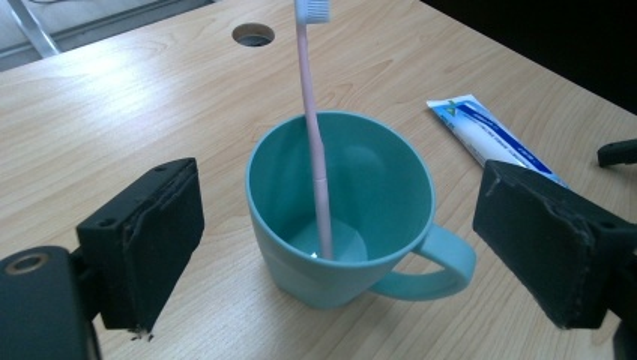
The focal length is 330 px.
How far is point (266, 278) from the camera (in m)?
0.221
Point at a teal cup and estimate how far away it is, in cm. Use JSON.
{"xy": [379, 179], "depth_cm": 19.4}
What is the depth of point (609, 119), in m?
0.356
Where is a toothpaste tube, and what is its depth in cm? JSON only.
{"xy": [492, 144], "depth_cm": 28.2}
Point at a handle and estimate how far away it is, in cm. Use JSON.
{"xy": [443, 248], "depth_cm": 14.5}
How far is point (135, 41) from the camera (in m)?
0.348
